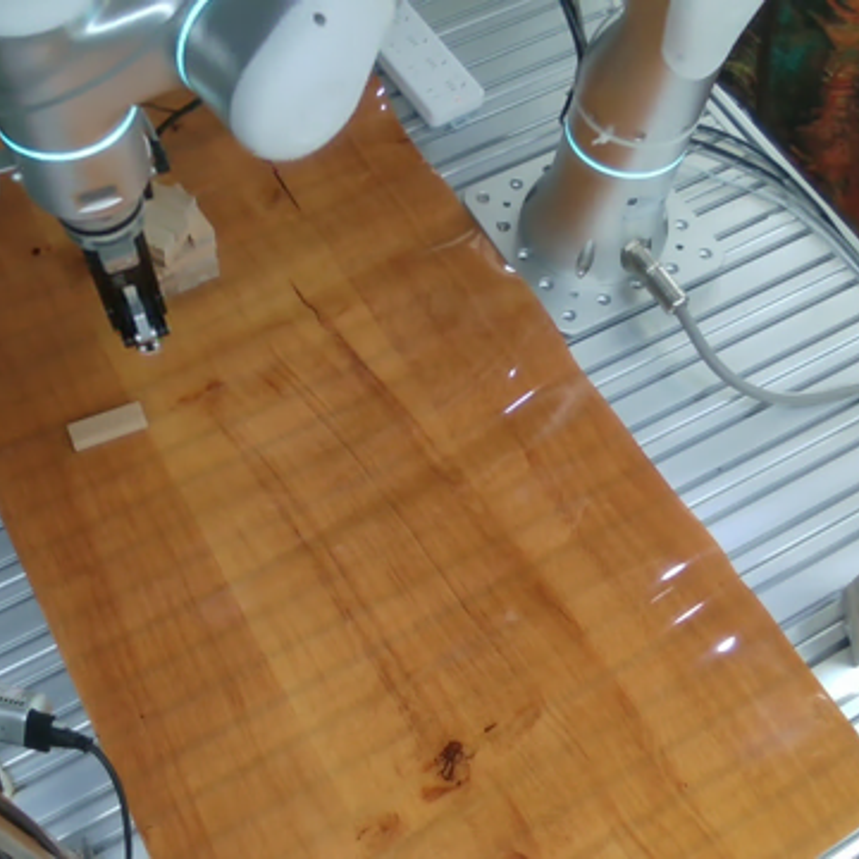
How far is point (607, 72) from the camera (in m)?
1.00
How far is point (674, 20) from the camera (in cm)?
89.7
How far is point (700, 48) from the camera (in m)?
0.93
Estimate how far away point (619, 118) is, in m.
1.02
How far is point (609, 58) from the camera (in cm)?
99.1
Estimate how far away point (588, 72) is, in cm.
103.2
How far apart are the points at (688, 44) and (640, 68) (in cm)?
5.6
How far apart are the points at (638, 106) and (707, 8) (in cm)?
13.1
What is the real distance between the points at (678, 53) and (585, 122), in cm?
13.9
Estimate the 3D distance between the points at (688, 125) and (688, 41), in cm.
12.6
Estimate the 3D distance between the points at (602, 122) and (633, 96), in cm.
5.0
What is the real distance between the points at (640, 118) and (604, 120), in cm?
3.7
